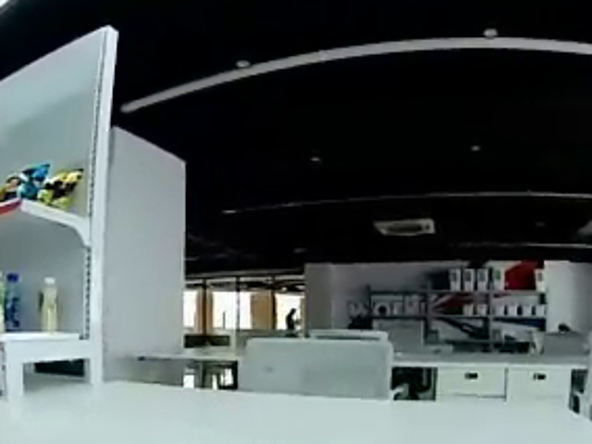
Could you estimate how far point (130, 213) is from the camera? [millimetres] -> 3204 millimetres
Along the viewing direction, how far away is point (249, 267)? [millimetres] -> 5632 millimetres
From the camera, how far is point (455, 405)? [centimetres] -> 94.8 centimetres
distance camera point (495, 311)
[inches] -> 210.0 inches
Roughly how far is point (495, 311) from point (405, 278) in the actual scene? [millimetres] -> 1314 millimetres
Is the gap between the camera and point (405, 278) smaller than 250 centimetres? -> no
